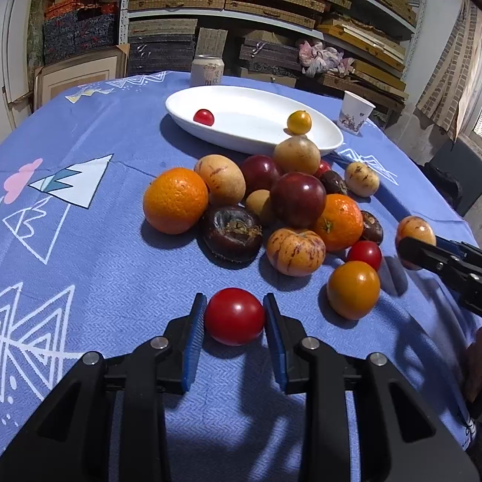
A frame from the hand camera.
Using column numbers that increase to the right, is the column of the large orange at pixel [176, 200] the smaller number compared with the paper cup?
A: no
B: yes
Answer:
B: yes
If the paper cup rolls and bumps the large orange at pixel [176, 200], does the large orange at pixel [176, 200] get pushed left or right as the camera sees it?
A: left
B: right
Answer:
A: left
Would a gripper nudging the small red fruit at pixel [366, 251] straight to the image's closest side edge push it right or left?
A: right
B: left
Answer:
A: right
Which side edge, left or right, could the small red fruit at pixel [366, 251] reach with the shorter sideways trip?
A: left
B: right
Answer:
B: right
Flicking between left and right images of a stereo camera here, which would appear to jump less: the large orange at pixel [176, 200] or the paper cup?
A: the large orange
B: the paper cup
Answer:
B: the paper cup
